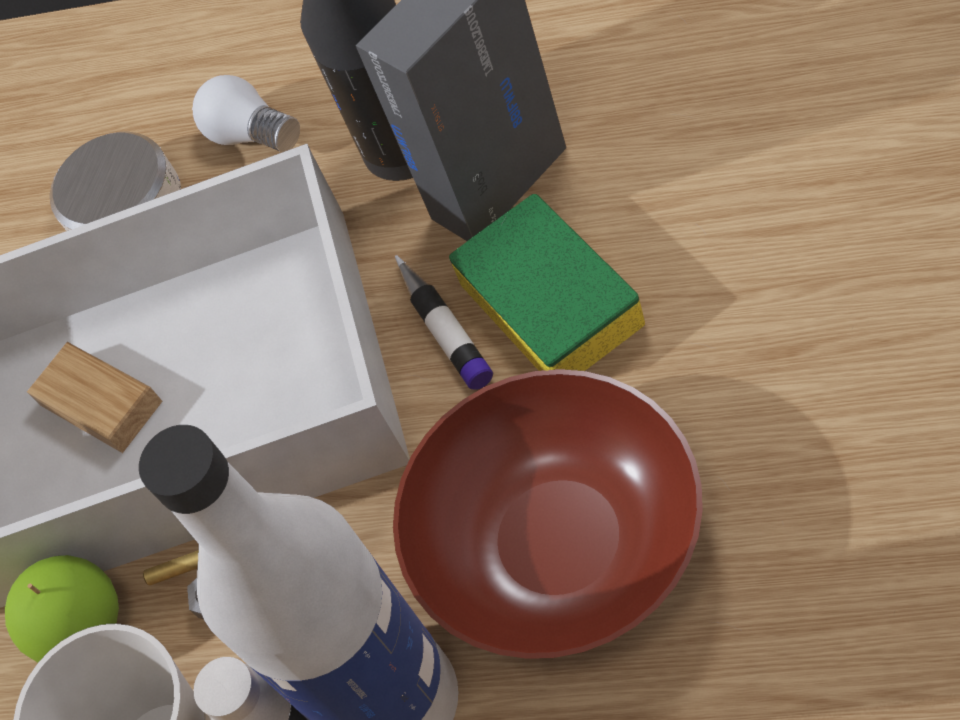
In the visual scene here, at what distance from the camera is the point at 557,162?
975mm

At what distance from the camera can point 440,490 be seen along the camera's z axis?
847 millimetres

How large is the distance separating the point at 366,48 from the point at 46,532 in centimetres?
32.8

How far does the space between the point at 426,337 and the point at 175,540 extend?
0.197 m

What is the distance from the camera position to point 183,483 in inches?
21.93

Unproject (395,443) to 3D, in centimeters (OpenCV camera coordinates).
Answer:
(-4.9, 4.9, 86.3)

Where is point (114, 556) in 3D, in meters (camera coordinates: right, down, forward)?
(-0.218, 0.117, 0.886)

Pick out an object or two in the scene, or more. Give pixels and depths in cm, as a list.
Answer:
- bottle [239, 694]: 73.0 cm

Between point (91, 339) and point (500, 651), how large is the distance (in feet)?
1.255

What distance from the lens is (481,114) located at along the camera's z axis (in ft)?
2.906

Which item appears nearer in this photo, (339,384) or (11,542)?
(11,542)

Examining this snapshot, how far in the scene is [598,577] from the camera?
82.0cm

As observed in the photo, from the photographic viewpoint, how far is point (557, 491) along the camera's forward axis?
85.2 centimetres

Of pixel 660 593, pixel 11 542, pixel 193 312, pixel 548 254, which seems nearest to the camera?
pixel 660 593

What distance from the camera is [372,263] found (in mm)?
968

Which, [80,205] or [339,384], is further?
[80,205]

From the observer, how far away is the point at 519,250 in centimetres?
90.5

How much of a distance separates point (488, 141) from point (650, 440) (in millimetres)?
214
